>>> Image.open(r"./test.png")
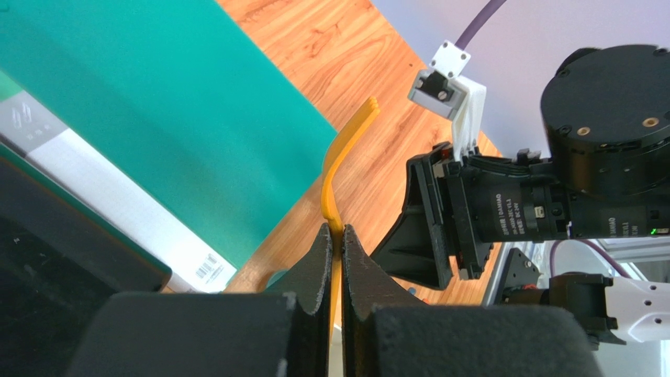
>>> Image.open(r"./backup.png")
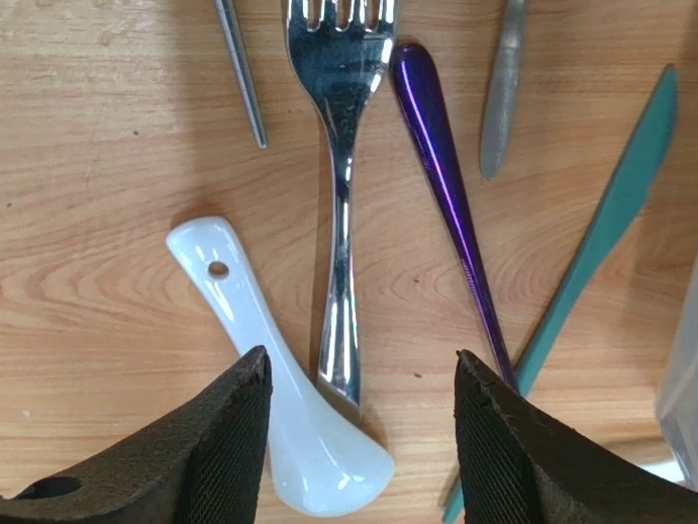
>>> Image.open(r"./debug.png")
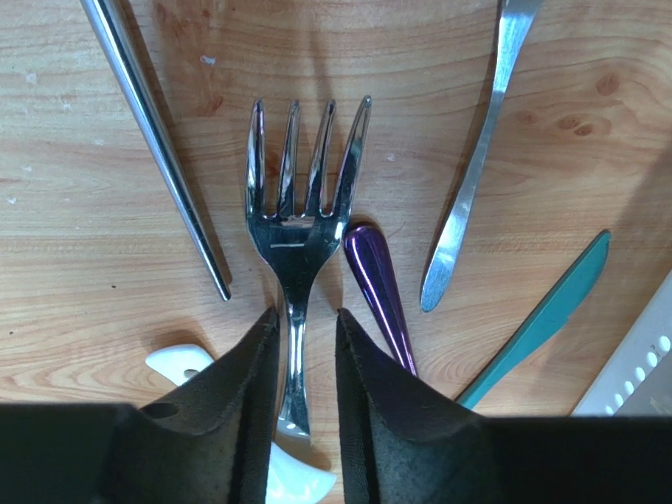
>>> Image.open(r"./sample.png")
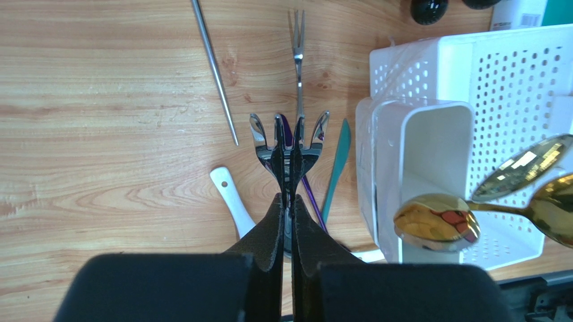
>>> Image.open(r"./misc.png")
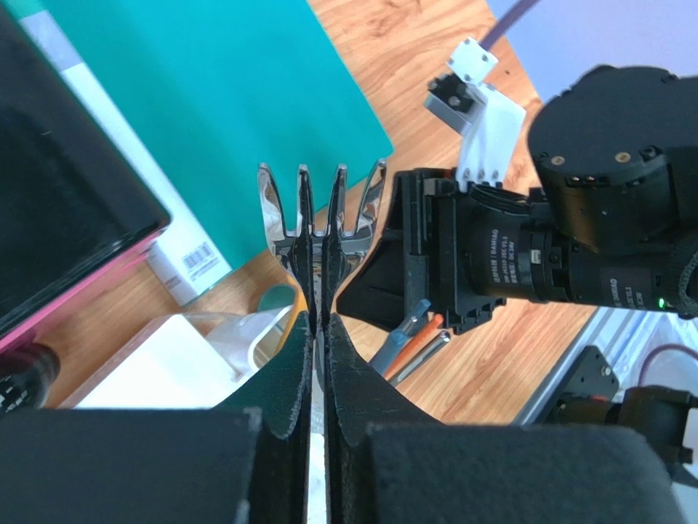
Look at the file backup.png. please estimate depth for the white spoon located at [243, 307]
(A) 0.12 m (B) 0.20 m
B
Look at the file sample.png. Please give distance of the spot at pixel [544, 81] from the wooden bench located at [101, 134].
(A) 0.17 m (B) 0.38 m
B
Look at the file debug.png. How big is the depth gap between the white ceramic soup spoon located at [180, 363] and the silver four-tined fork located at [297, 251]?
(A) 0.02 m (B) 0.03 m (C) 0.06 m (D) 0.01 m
B
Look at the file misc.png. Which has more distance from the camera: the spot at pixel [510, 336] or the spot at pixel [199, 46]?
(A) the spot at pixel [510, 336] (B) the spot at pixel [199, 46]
A
